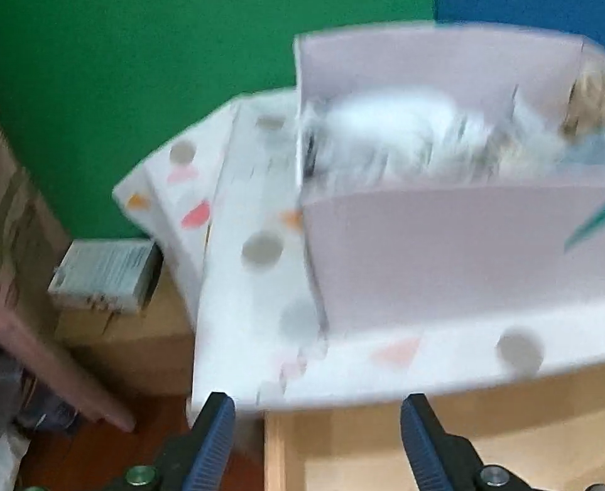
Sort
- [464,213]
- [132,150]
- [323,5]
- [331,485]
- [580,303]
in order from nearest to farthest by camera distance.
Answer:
[464,213], [580,303], [331,485], [323,5], [132,150]

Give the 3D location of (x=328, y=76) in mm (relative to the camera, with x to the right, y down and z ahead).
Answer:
(22, -152, 322)

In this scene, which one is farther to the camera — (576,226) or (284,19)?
(284,19)

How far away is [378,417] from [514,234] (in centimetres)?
22.5

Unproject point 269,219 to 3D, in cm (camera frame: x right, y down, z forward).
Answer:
(-2.6, -2.1, 30.5)

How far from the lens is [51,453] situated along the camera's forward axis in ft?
2.08

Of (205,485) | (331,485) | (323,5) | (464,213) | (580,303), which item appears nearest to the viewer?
(205,485)

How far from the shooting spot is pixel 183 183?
1.402ft

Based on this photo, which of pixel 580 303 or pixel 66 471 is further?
pixel 66 471

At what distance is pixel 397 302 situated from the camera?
20.3 centimetres

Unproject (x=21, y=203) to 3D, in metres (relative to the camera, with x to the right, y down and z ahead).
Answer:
(-0.410, -0.076, 0.456)

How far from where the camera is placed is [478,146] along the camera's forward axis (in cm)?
16.3

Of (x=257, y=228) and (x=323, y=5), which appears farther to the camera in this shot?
(x=323, y=5)

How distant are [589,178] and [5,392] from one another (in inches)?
30.73

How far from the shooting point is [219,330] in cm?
24.4

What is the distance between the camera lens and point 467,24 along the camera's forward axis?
1.327 feet

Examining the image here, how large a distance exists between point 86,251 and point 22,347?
0.844 ft

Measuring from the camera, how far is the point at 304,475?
11.39 inches

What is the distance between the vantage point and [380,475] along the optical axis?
28.0 cm

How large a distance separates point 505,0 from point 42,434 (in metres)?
1.17

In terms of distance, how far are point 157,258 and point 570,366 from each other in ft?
1.99

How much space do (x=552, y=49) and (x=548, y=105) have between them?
0.07 meters

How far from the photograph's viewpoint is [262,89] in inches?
18.96
